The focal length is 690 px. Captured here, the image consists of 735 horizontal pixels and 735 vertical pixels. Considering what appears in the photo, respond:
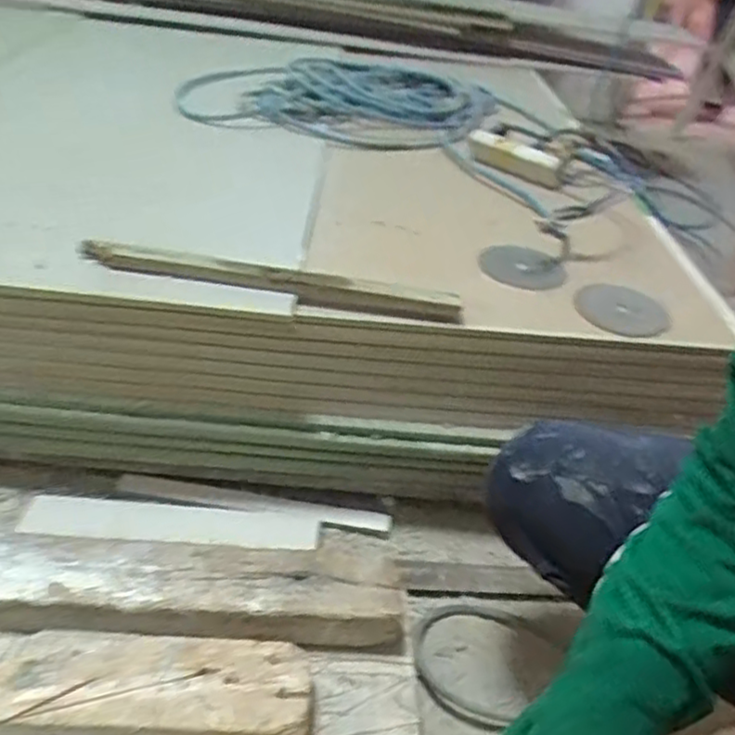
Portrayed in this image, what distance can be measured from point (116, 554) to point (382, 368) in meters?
0.299

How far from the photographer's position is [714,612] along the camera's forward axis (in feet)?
1.248

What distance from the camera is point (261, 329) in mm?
661

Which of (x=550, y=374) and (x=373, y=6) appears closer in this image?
(x=550, y=374)

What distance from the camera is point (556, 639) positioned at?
70.1 centimetres

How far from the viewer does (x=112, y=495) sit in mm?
758

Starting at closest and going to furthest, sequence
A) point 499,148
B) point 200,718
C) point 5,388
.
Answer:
point 200,718 → point 5,388 → point 499,148

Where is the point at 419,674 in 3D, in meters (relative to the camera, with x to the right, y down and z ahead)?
(0.048, 0.278, 0.630)

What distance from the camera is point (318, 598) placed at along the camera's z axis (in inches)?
24.36

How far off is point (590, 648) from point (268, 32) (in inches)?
53.12

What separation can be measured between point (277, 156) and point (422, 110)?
0.263m

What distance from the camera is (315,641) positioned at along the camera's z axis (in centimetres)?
60.9

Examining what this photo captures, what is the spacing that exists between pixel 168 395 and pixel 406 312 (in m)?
0.255

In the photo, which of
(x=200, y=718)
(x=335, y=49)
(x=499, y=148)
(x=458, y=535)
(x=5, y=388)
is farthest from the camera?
(x=335, y=49)

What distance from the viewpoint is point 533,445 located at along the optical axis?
532mm

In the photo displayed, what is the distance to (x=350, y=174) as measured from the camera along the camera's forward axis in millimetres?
929

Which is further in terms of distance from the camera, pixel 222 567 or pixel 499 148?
pixel 499 148

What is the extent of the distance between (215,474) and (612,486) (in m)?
0.431

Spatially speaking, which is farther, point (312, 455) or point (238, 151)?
point (238, 151)

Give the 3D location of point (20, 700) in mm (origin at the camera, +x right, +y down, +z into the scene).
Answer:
(-251, 241, 503)

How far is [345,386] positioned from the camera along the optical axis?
69.8cm

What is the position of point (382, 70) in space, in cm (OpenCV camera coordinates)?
(3.0, -57.8, 134.8)

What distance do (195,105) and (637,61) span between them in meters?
1.356
